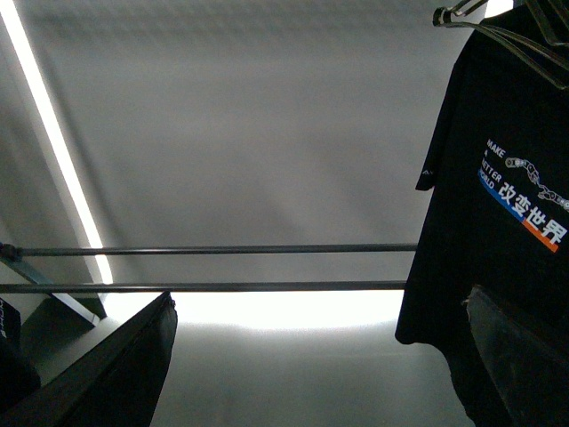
Query: Point (526, 140) or point (489, 194): which one is nearer the camera?
Result: point (526, 140)
Query: Tell me the distance from the camera to the black T-shirt at (498, 230). Report lengths in mm. Number only.
Result: 638
Query: i need the depth for point (524, 256)
Report lengths in mm. Number only.
Result: 577
